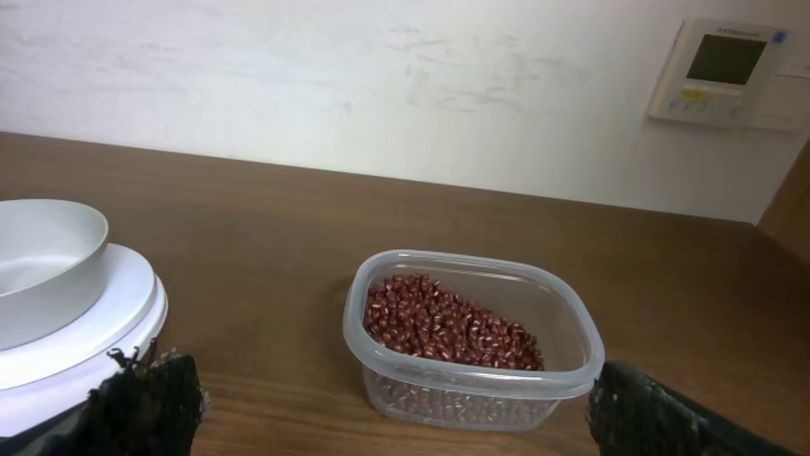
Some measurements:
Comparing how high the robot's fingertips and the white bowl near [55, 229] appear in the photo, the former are lower.
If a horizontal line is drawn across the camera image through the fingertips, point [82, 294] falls above it.
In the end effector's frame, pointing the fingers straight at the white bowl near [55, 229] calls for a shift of 0.261 m to the left and 0.057 m down.
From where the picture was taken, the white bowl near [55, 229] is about 0.305 m away.
